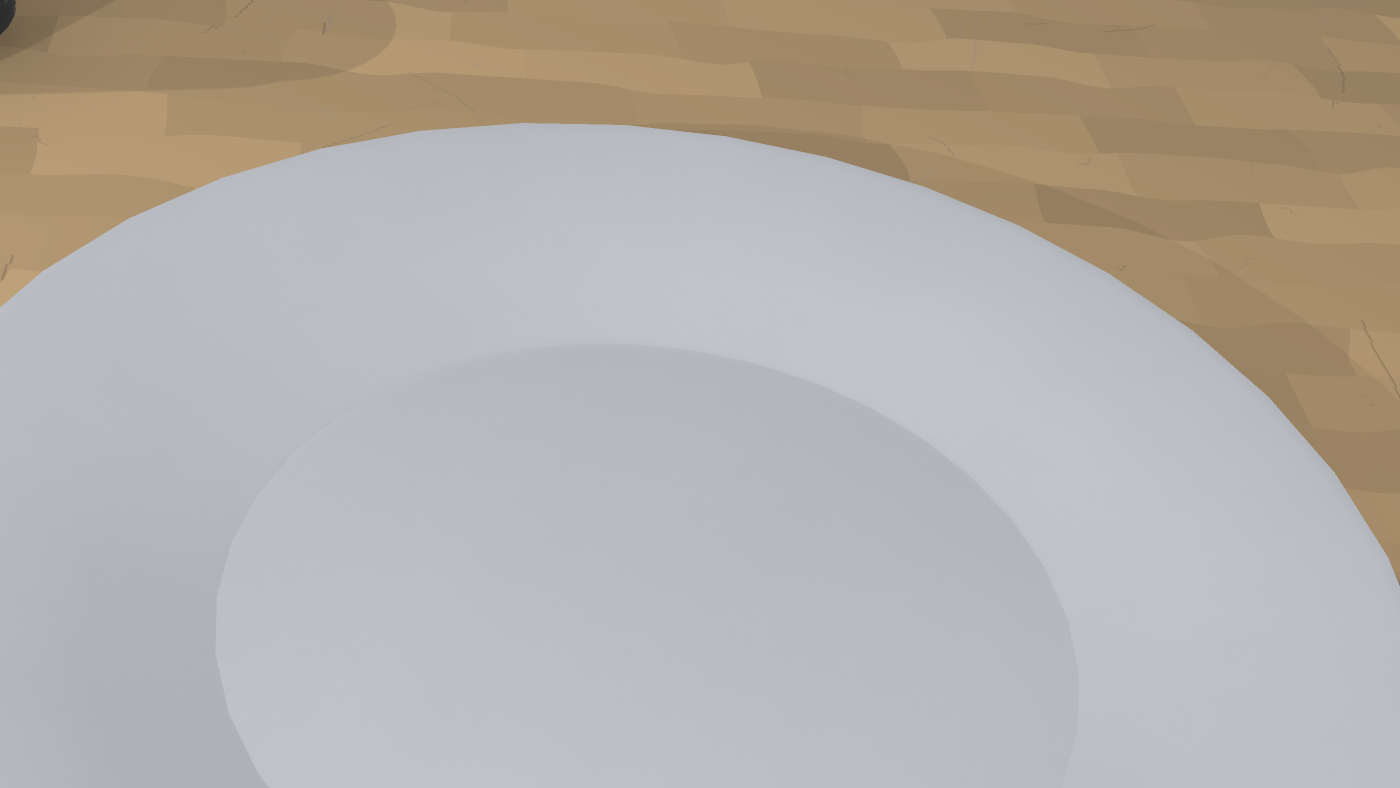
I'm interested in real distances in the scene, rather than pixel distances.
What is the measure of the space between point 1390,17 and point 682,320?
28.2cm

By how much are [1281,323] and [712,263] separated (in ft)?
0.431

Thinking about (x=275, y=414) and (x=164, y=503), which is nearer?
(x=164, y=503)

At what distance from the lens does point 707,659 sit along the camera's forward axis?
1.052 feet

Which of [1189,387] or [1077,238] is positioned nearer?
[1189,387]

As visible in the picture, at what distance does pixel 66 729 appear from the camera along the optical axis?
0.282 metres

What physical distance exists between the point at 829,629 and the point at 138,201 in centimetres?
18.1

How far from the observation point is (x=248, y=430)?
346mm

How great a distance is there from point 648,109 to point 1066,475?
0.155 m

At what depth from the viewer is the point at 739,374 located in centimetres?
38.1

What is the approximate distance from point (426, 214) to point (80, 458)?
95mm

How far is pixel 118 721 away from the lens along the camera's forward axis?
28.8cm

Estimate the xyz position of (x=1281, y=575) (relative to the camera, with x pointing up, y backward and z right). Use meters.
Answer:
(-0.032, -0.337, 0.103)

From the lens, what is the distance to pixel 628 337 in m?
0.385

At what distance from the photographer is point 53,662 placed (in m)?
0.291

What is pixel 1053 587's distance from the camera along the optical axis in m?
0.345

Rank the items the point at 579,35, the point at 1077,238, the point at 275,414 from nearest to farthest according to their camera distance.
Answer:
1. the point at 275,414
2. the point at 1077,238
3. the point at 579,35

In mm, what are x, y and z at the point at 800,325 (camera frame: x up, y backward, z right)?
(14, -391, 21)

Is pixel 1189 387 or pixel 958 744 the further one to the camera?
pixel 1189 387

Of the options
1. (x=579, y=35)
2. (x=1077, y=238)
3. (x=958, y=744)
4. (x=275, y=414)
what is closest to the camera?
(x=958, y=744)

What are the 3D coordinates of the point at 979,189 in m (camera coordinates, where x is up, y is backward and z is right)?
(0.049, -0.455, 0.066)

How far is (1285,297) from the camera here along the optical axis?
0.436 m

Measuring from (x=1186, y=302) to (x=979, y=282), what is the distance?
0.203 ft
